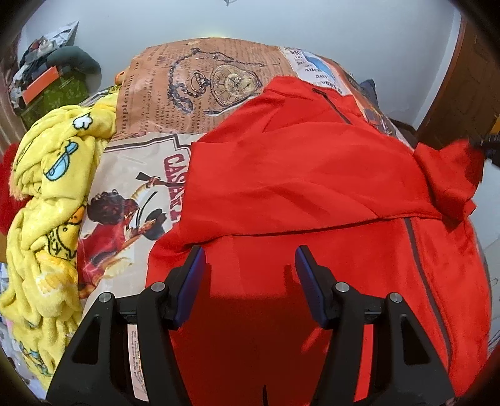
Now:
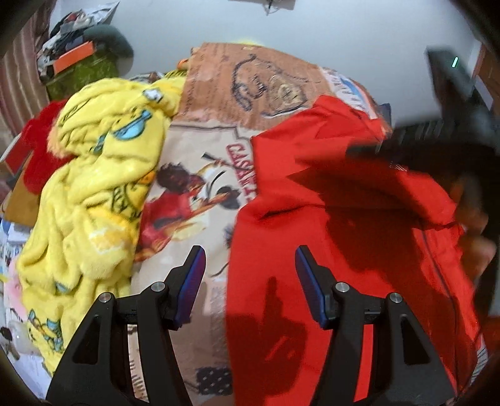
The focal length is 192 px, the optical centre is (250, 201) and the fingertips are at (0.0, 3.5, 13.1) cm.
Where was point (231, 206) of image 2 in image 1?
[154, 236]
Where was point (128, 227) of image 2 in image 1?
[66, 268]
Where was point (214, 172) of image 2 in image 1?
[147, 194]
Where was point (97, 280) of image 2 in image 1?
[52, 317]
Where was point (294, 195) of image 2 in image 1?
[219, 217]
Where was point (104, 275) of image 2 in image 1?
[54, 314]
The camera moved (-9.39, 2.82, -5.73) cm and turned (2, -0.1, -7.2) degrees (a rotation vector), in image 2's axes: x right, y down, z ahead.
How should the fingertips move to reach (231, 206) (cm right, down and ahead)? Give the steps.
Same point in image 1: (154, 236)
Lens distortion: too large to triangulate
Estimated depth ≈ 27.1 cm
Right of the camera = (x - centre x) · depth / focal length = (231 - 250) · 27.1 / 192 = -2.7 cm
Down from the camera = (y - centre y) · depth / focal length = (206 - 201) · 27.1 / 192 = 0.7 cm
From the fingertips = (right, down, depth) - fingertips = (-2.7, 0.7, 27.1) - (0.0, 3.5, 13.1) = (-2.7, -2.8, 14.0) cm
Between the fingers? no
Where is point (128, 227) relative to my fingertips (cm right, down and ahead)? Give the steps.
Same point in image 1: (66, 268)
Lens distortion: too large to triangulate
Estimated depth ≈ 20.3 cm
Right of the camera ≈ -15.2 cm
Down from the camera ≈ 3.3 cm
From the fingertips = (right, down, depth) - fingertips = (-15.2, 3.3, 20.3) - (0.0, 3.5, 13.1) = (-15.2, -0.2, 7.2) cm
Between the fingers? no
